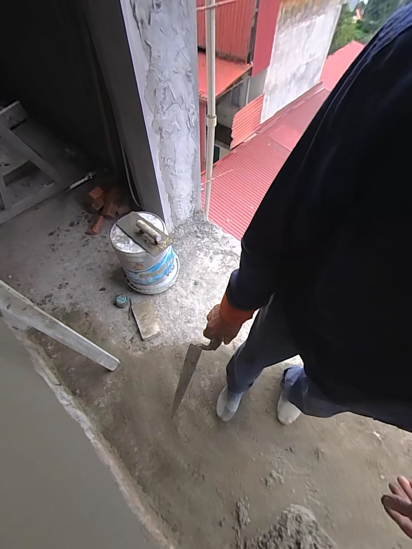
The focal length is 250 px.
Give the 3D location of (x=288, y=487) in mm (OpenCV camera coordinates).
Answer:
(321, 827, 962)

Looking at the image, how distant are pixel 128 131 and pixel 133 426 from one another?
1375 millimetres

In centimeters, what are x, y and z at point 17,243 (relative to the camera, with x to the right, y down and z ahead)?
(-120.9, -19.9, 158.9)

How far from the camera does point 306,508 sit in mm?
923

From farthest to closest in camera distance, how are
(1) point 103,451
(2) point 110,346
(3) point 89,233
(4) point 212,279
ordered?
(3) point 89,233 → (4) point 212,279 → (2) point 110,346 → (1) point 103,451

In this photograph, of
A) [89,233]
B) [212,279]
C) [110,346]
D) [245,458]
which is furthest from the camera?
[89,233]

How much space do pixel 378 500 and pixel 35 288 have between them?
1.871 m

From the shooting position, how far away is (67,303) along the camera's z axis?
1.383 m

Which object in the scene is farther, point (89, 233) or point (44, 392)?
point (89, 233)

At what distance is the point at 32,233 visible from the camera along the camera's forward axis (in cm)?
164.0

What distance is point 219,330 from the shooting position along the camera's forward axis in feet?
1.913

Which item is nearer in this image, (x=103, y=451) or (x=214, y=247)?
(x=103, y=451)

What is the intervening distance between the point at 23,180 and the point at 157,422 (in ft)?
6.576

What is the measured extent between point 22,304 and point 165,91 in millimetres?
953

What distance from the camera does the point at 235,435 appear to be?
3.433ft

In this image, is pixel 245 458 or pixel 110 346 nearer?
pixel 245 458

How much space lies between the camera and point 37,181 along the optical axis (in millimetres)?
1953

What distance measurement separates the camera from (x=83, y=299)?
1392 mm

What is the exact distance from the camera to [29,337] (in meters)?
1.173

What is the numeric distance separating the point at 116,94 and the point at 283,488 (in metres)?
1.757

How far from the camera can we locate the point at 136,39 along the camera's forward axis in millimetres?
827

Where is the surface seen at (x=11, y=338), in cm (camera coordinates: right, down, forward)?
(-83.5, 27.6, 106.4)

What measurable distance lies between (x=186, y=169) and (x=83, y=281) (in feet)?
2.886
